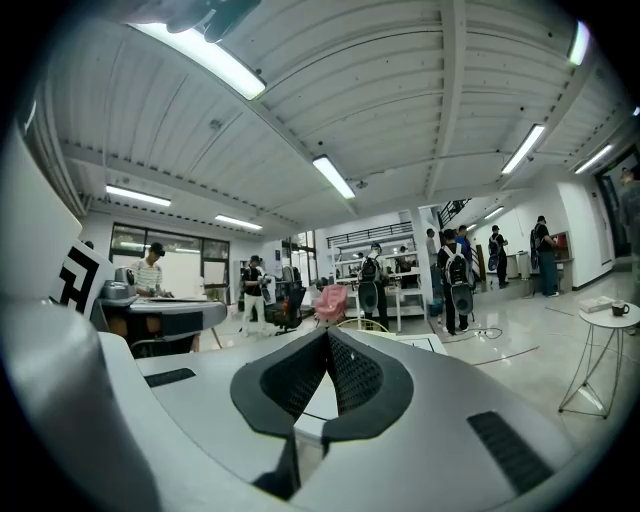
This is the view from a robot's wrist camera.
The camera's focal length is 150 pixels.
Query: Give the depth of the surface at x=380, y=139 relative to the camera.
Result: ~1681 millimeters.
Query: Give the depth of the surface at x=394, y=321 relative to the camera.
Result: ~2795 millimeters.
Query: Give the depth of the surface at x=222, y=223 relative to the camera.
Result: ~3839 millimeters.
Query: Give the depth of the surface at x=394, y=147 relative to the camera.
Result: ~1814 millimeters.
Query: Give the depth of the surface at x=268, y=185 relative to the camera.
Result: ~2499 millimeters.
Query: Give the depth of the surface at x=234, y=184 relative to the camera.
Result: ~2290 millimeters.
